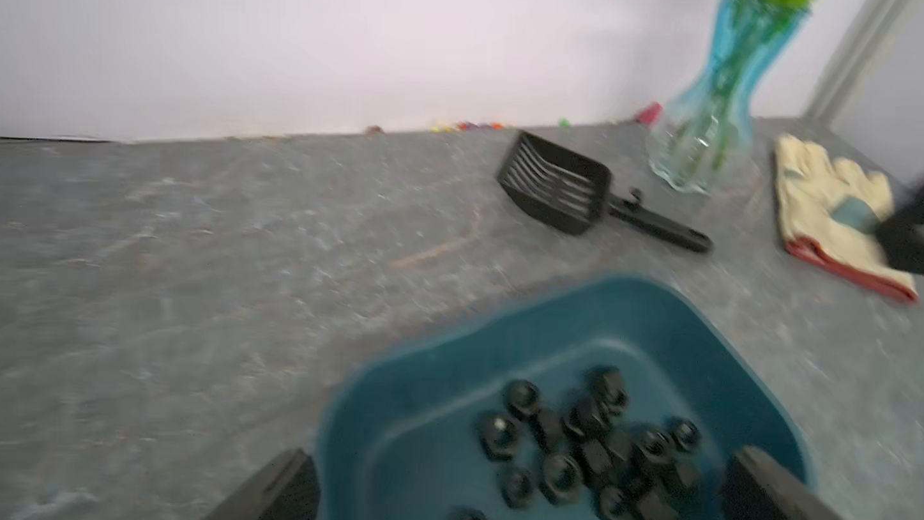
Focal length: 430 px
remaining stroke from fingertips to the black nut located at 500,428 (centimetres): 13.0
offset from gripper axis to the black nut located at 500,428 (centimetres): left by 0.7; down by 14.5
